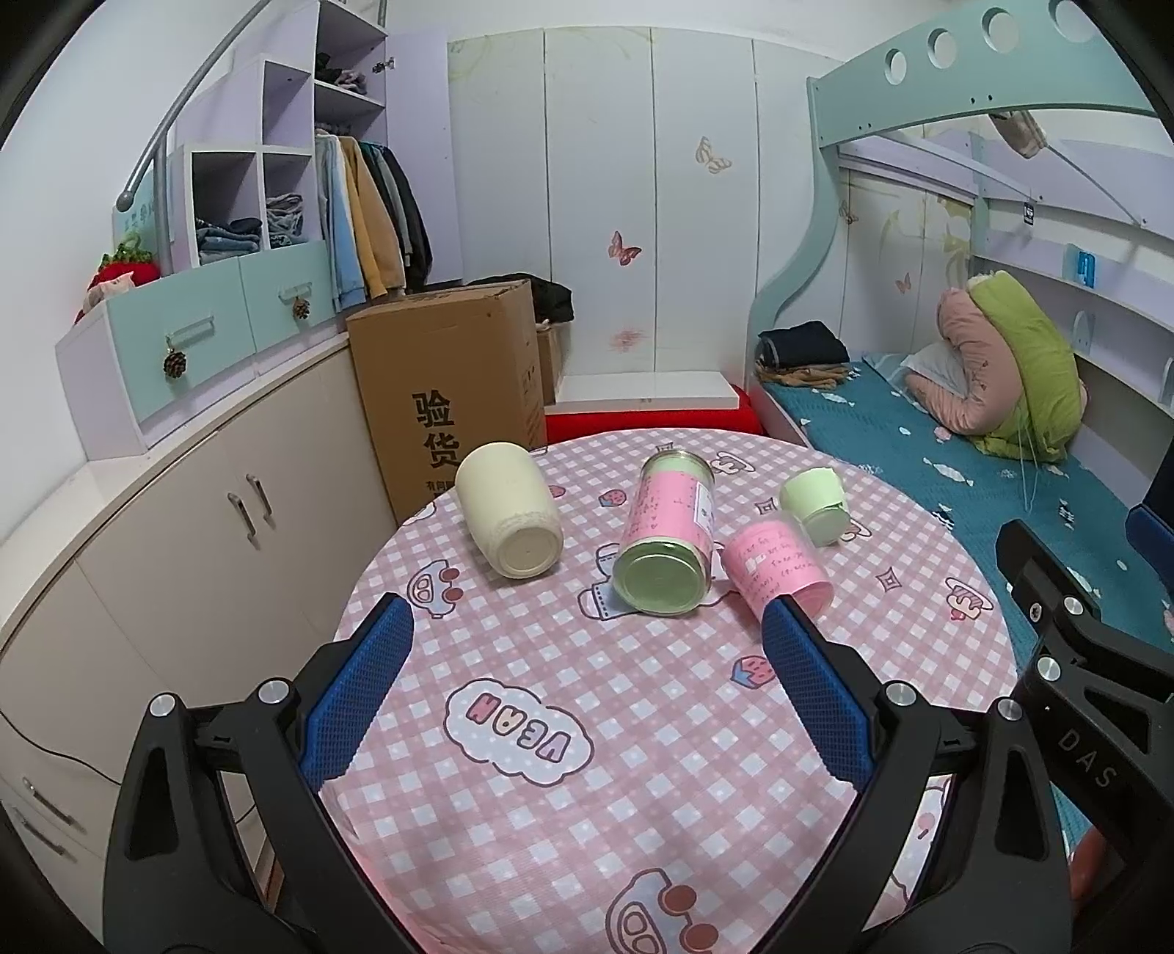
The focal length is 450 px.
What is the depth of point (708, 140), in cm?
128.7
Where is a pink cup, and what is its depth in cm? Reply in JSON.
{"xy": [768, 558], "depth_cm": 28.0}
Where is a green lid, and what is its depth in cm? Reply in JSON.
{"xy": [658, 577], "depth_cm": 29.4}
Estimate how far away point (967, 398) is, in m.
1.063
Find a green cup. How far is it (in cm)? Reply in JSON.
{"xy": [813, 494], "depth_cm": 34.4}
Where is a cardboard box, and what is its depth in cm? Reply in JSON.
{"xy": [548, 336], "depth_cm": 137.7}
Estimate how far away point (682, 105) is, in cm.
122.0
